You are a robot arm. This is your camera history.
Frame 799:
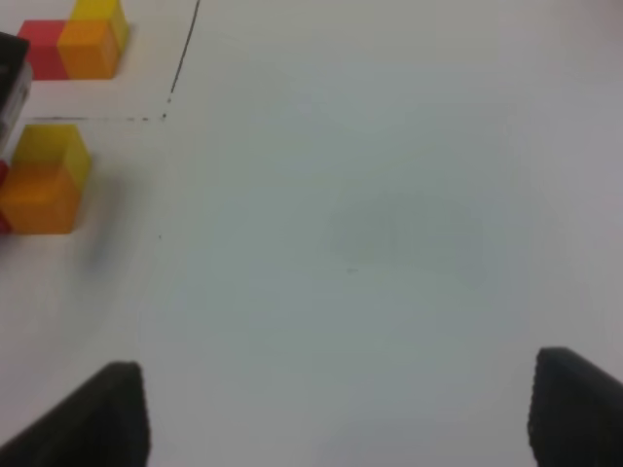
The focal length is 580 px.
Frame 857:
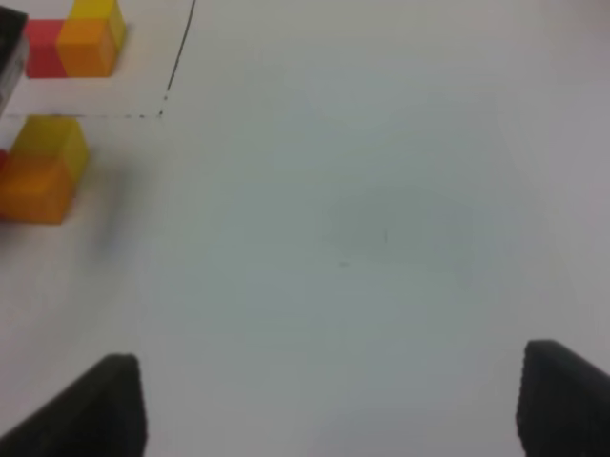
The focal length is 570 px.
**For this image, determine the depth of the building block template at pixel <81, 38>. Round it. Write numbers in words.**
fifty-three centimetres

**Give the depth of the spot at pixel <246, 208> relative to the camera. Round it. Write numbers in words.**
forty-seven centimetres

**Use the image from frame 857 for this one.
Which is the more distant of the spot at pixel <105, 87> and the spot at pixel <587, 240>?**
the spot at pixel <105, 87>

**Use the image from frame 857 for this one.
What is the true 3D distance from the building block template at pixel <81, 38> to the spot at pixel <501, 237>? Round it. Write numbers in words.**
forty-one centimetres

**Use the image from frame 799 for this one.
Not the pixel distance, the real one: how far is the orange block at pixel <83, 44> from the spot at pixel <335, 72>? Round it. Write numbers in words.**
twenty-three centimetres

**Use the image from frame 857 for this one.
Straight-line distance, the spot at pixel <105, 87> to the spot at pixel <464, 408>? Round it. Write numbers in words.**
forty-four centimetres

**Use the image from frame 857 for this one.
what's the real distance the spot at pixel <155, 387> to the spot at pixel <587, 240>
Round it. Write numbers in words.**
thirty-three centimetres

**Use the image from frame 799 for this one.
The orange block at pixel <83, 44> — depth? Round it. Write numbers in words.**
fifty-two centimetres

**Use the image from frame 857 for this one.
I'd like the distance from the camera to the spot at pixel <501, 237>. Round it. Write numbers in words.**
forty-four centimetres

